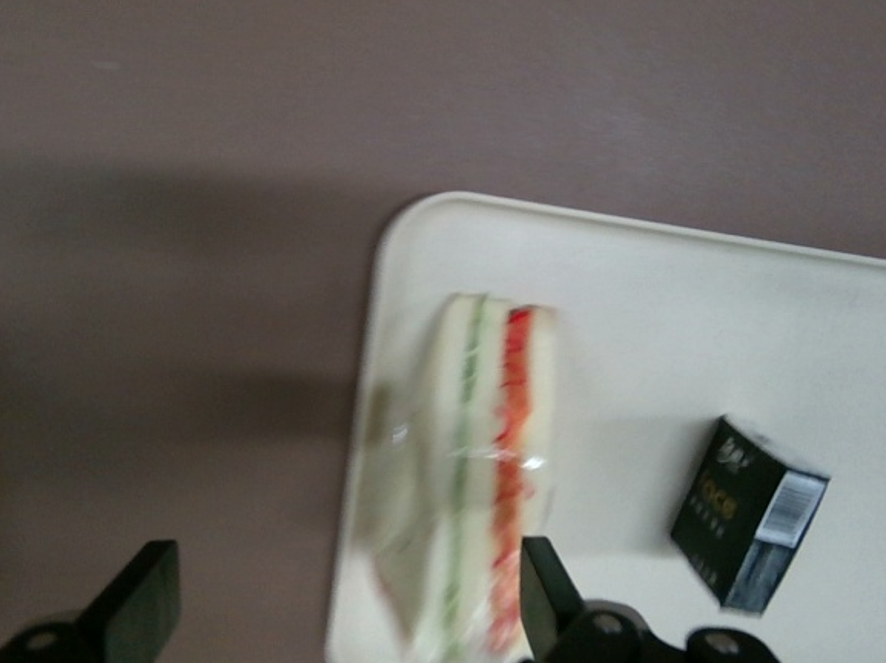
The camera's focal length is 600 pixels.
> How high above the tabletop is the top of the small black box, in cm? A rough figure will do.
5 cm
